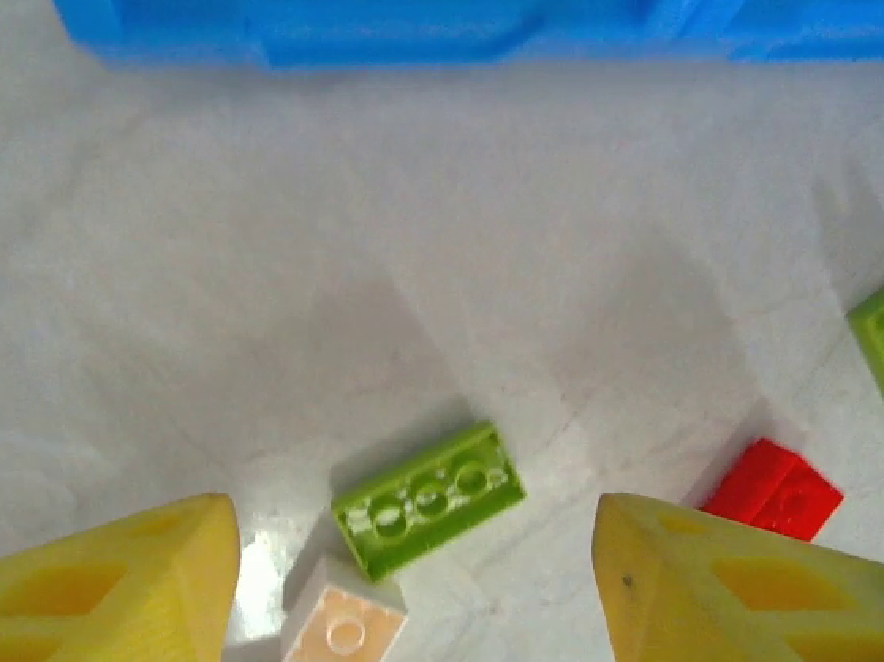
Question: The green lego located at (448, 488) — how long is it, in metres? Digits only.
Answer: 0.064

Question: What depth does the camera see the green lego located at (448, 488) at, in metres? Digits only.
Answer: 0.224

